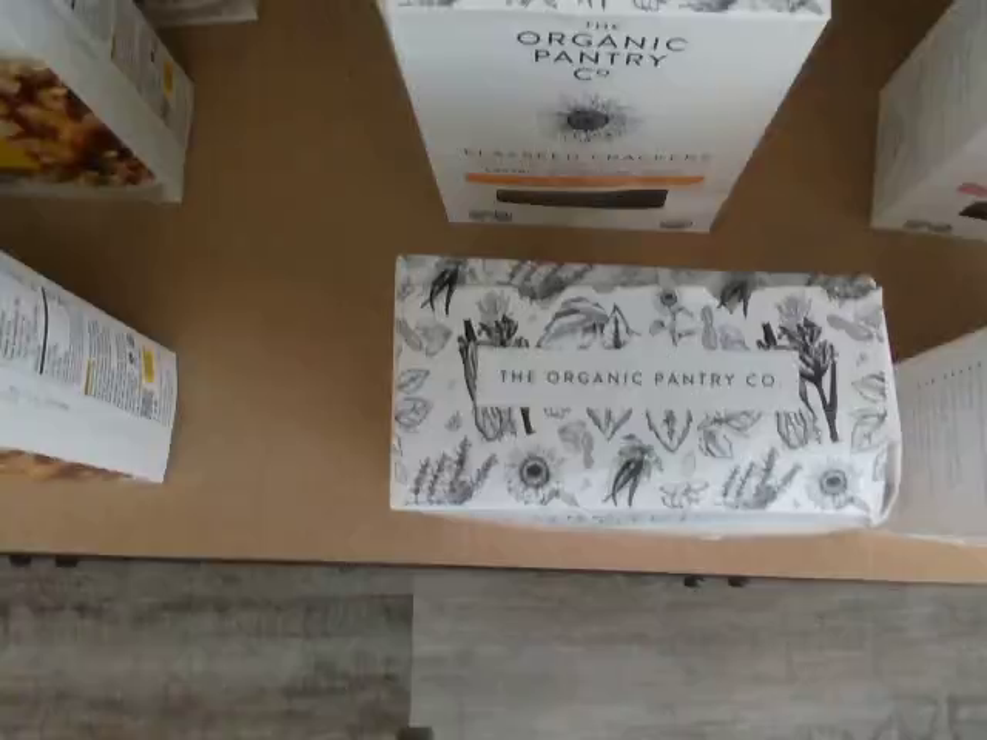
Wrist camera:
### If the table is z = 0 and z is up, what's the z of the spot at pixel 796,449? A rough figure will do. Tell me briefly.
Its height is 7 inches.

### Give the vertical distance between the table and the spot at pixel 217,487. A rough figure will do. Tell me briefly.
It's 0 inches up.

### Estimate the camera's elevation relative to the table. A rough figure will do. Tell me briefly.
The camera is at 16 inches.

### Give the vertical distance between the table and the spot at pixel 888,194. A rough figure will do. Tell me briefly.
Its height is 1 inch.

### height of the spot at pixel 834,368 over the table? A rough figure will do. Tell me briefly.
It's 8 inches up.

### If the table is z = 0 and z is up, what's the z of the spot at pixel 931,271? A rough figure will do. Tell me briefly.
Its height is 0 inches.

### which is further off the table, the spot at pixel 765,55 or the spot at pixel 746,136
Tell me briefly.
It's the spot at pixel 765,55.

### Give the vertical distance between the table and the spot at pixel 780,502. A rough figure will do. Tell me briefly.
Its height is 7 inches.

